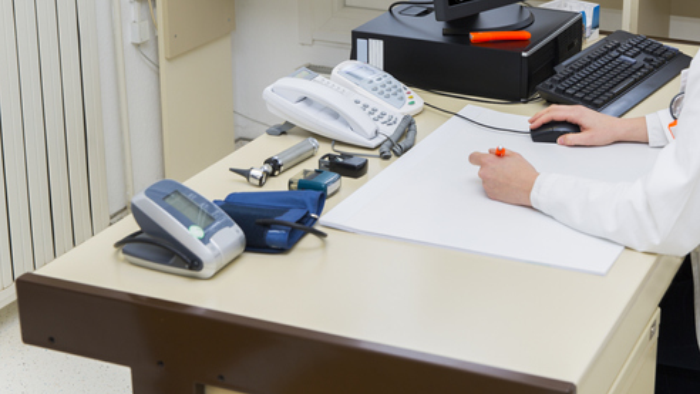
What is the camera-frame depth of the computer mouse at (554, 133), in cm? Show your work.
Edge pixels: (531, 139), (577, 125)
Actual span across the line of sight ≈ 7.9 cm
Span in the image = √((577 - 531)² + (139 - 125)²) = 48 px
Focal length ≈ 990 px
Distance = focal length · actual span / span in the image = 990 · 7.9 / 48 = 162.9 cm
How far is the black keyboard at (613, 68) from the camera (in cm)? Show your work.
Edge pixels: (537, 91), (690, 58)
Actual span across the line of sight ≈ 29.5 cm
Span in the image = √((690 - 537)² + (91 - 58)²) = 157 px
Distance = focal length · actual span / span in the image = 990 · 29.5 / 157 = 186.0 cm
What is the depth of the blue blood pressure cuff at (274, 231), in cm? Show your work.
Edge pixels: (214, 203), (325, 199)
Actual span across the line of sight ≈ 13.9 cm
Span in the image = √((325 - 214)² + (203 - 199)²) = 111 px
Distance = focal length · actual span / span in the image = 990 · 13.9 / 111 = 124.0 cm
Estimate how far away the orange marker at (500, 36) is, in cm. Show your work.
Edge pixels: (469, 38), (531, 35)
Actual span across the line of sight ≈ 11.6 cm
Span in the image = √((531 - 469)² + (38 - 35)²) = 62 px
Distance = focal length · actual span / span in the image = 990 · 11.6 / 62 = 185.2 cm
